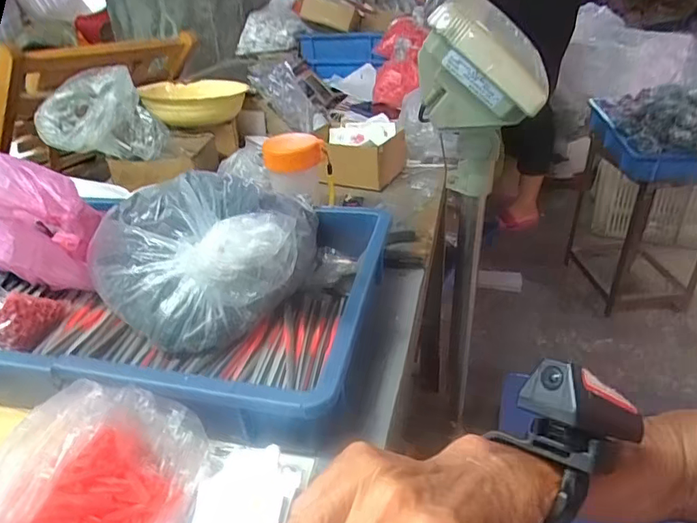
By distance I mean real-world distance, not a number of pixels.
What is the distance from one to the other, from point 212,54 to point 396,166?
2.876 feet

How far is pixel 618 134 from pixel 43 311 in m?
1.250

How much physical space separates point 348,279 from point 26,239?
0.970ft

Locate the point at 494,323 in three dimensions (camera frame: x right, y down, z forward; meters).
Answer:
(0.473, 0.203, 1.637)

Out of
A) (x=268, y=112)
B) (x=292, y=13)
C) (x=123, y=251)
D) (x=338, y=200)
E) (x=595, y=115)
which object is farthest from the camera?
(x=292, y=13)

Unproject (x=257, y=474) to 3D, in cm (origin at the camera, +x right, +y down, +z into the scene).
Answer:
(-6.1, 14.4, 33.9)

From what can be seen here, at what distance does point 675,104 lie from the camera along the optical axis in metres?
1.079

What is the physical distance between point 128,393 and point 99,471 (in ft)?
0.181

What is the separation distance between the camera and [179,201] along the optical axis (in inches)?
17.88

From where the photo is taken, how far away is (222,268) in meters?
0.383

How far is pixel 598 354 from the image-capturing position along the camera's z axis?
1.387 metres

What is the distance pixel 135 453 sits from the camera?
36.0cm

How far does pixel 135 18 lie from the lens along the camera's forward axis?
1.393 meters

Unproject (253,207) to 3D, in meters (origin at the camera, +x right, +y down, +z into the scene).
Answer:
(-0.085, -0.048, 0.449)

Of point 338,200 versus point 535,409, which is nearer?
point 535,409

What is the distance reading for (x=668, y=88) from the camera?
3.729 feet

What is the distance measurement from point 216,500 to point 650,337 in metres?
1.421

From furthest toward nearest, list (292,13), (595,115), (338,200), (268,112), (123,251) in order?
(292,13) > (595,115) > (268,112) > (338,200) > (123,251)

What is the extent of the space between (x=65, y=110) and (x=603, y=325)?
1424 mm

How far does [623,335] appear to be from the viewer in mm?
1420

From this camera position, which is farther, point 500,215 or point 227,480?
point 500,215

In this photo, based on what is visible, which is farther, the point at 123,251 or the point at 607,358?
the point at 607,358

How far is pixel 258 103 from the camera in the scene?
3.332ft
